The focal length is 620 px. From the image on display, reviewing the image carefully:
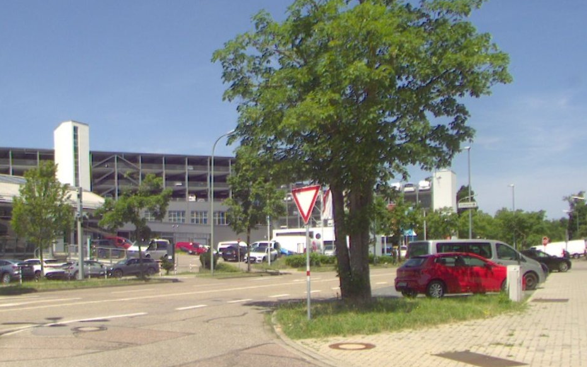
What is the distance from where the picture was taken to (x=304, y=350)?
10.6 meters

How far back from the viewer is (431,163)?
1479 cm

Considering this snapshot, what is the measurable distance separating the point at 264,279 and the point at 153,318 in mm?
23650

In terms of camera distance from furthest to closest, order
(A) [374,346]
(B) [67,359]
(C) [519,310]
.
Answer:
(C) [519,310] → (A) [374,346] → (B) [67,359]

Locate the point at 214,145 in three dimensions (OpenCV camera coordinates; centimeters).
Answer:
(-525, -241, 4107)

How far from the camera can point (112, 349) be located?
33.1 feet

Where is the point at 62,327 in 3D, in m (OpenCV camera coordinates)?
(-5.02, 2.99, 12.71)

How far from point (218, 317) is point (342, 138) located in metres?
5.40

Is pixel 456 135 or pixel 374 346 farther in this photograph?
pixel 456 135

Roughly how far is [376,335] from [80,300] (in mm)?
13298

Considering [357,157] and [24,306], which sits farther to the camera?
[24,306]

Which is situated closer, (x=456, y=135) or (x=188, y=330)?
(x=188, y=330)

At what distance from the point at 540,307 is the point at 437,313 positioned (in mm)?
4227

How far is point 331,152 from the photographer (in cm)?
1653

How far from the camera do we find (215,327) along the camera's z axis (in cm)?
1367

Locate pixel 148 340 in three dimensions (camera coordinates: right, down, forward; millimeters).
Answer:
(-2745, 2866, 11343)

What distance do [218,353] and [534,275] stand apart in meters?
17.7

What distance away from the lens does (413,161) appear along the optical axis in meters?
14.1

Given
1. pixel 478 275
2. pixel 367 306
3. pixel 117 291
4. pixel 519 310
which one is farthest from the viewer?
pixel 117 291

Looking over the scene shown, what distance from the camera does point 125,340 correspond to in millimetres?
11321

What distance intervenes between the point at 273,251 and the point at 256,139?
4534 cm

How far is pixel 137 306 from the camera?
19056 mm

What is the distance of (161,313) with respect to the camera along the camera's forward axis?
16.9 meters
